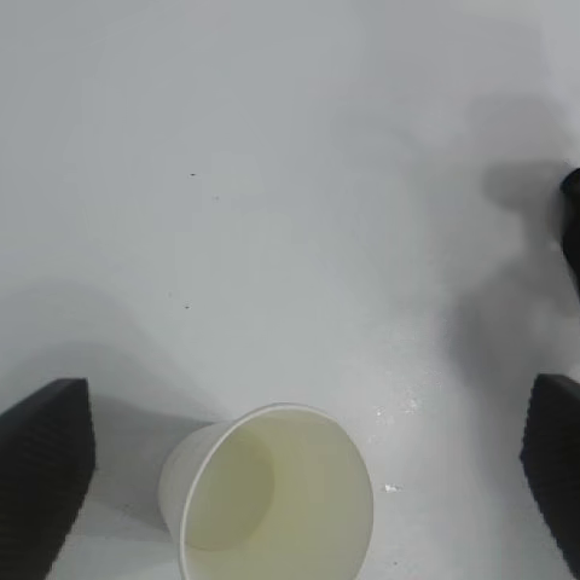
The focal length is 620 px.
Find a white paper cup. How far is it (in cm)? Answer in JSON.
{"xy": [266, 492], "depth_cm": 28.4}
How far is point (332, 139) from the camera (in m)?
0.334
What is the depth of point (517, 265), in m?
0.375
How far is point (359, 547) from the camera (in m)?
0.227
